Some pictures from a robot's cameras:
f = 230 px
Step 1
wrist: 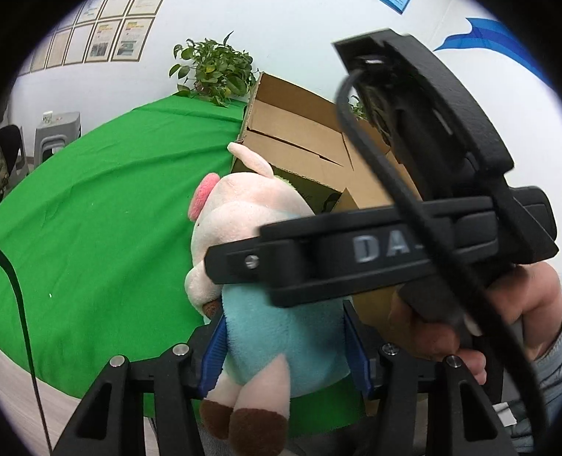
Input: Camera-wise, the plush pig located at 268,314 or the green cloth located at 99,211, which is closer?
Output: The plush pig, by the look of it.
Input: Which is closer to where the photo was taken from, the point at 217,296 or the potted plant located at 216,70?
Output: The point at 217,296, by the look of it.
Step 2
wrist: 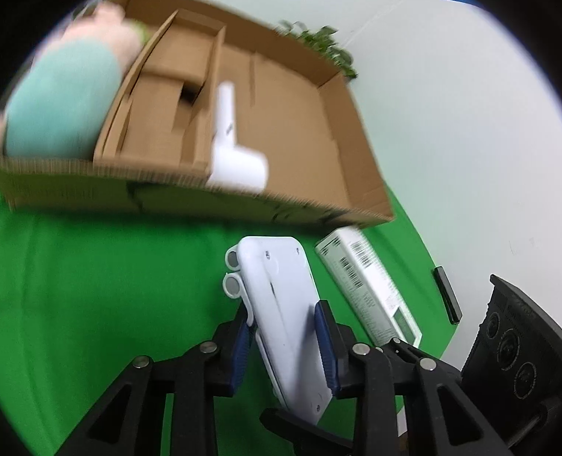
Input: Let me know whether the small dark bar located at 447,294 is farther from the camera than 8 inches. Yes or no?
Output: Yes.
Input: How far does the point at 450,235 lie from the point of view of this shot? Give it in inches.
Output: Maybe 21.5 inches.
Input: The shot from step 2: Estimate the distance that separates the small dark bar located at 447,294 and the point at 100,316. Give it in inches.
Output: Best guess: 26.2 inches.
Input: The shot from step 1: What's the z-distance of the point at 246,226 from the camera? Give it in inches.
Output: Maybe 4.2 inches.
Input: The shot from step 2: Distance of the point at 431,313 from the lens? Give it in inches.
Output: It's roughly 14.7 inches from the lens.
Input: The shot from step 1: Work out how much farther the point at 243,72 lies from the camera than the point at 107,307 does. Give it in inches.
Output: I'd say 30.5 inches.
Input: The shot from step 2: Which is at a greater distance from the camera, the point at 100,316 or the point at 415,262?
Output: Probably the point at 415,262.
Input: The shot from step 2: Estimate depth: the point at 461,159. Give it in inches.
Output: Approximately 20.4 inches.
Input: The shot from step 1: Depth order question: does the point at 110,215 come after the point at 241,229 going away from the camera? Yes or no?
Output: Yes.
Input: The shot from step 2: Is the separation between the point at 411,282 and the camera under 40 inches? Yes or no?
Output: Yes.
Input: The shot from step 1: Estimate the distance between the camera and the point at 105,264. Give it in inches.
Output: Estimated at 5.9 inches.
